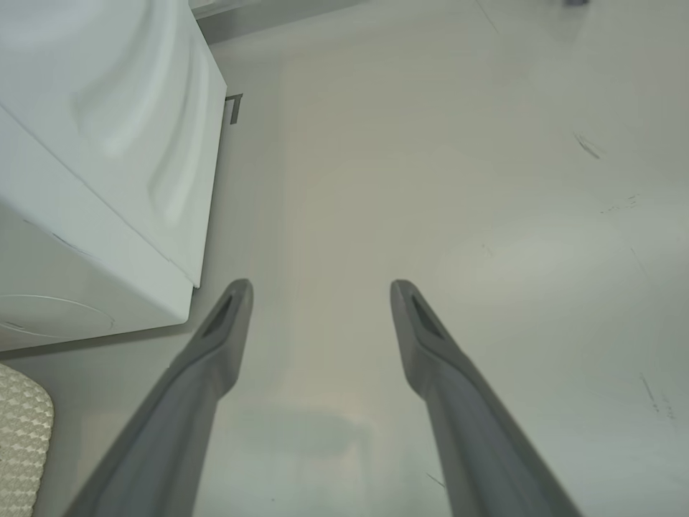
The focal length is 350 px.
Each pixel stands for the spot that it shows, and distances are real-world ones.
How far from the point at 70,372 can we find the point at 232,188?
0.319m

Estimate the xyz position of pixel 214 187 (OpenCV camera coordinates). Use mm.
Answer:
(-200, -108, 522)

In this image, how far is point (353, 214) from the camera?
1.428 ft

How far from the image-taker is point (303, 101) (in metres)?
0.606

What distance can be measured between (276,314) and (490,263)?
0.224 metres

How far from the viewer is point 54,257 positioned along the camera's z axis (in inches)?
8.99

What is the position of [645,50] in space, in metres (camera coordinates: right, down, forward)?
(0.403, -0.279, 0.514)

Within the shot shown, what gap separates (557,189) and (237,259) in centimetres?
36.8

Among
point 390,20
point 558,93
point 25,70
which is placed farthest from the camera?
point 390,20

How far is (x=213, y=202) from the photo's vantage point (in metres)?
0.500

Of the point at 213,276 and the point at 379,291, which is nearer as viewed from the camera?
the point at 379,291

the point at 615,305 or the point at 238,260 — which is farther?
the point at 238,260

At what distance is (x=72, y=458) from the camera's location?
30.7 cm

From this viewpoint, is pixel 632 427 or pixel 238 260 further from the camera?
pixel 238 260

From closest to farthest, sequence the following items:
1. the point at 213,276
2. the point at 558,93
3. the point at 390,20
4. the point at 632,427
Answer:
the point at 632,427 → the point at 213,276 → the point at 558,93 → the point at 390,20

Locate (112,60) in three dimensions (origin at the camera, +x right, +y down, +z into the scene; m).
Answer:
(-0.210, -0.180, 0.303)

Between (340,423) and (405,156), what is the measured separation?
0.340 meters

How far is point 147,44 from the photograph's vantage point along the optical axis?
37.4 centimetres

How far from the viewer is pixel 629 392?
273 millimetres

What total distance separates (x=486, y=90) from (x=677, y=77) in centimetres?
22.4

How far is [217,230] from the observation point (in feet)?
1.532

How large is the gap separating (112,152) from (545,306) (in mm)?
399

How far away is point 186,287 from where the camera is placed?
0.362 m
